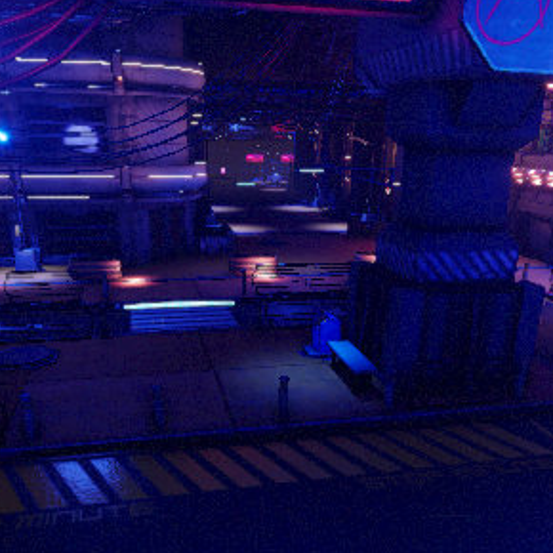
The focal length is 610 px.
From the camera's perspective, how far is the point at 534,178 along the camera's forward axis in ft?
113

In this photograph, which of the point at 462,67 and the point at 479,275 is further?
the point at 479,275

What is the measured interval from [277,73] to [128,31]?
11509 mm

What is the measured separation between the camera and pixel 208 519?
10.4 meters

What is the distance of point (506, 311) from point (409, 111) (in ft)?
18.5

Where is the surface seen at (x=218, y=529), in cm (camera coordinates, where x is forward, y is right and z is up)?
(1009, -103, -446)

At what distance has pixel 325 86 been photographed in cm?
4327

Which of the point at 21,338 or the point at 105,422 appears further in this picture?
the point at 21,338

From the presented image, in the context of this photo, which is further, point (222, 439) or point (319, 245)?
point (319, 245)

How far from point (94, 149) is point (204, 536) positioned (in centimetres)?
2465

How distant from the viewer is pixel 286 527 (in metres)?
10.2

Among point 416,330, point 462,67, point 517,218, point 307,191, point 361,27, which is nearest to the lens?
point 462,67

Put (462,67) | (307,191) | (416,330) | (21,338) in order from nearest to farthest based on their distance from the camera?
(462,67), (416,330), (21,338), (307,191)

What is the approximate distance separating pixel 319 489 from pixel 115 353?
934 centimetres

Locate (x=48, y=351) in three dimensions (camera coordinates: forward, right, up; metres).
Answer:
(18.34, -6.82, -2.38)

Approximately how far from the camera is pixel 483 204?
16.1 metres

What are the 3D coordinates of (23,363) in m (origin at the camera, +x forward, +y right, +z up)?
(17.30, -7.15, -2.57)

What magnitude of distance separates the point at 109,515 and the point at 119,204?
22.6 metres

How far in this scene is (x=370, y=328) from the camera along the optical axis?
17.3 metres

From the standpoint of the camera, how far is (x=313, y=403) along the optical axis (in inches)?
593

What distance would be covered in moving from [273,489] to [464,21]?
9152mm

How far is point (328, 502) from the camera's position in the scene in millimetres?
10943

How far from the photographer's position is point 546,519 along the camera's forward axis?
10.4 metres
